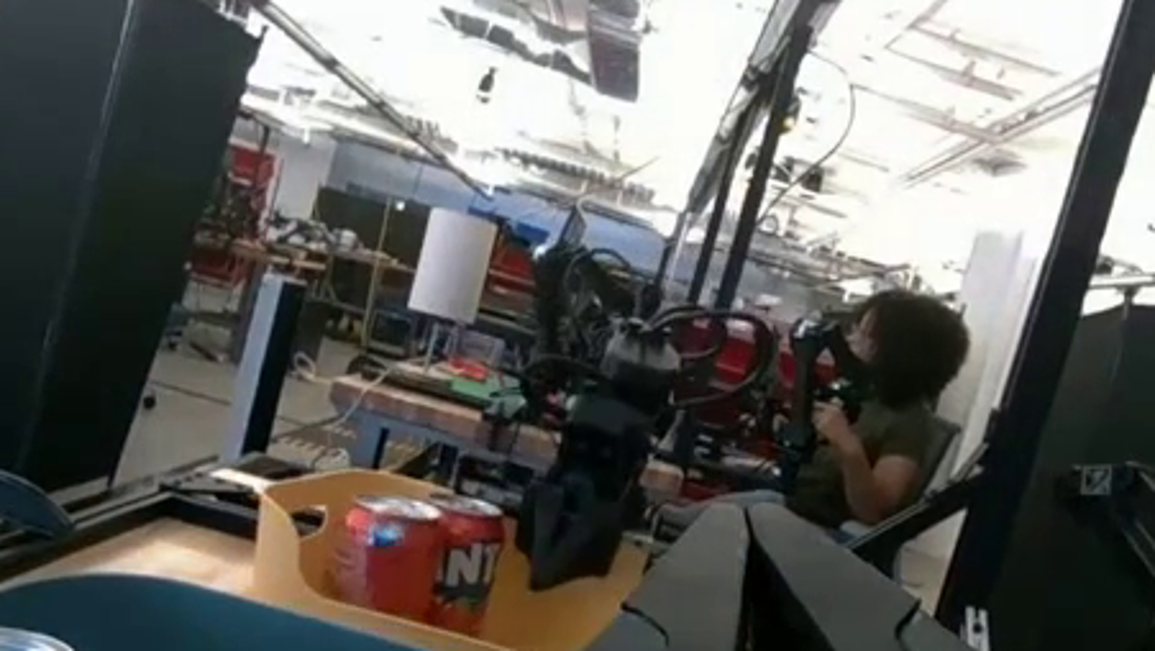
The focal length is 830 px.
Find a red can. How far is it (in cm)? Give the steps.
Location: (393, 549)
Edge pixels: (344, 545), (439, 564)
Apparent span = sqrt((439 - 344)^2 + (564 - 545)^2) = 97 px
Real span: about 5.7 cm
Depth = focal length * real span / apparent span = 830 * 5.7 / 97 = 48.8 cm
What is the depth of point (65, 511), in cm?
60.5
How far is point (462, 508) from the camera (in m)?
0.56
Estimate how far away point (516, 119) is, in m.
4.74
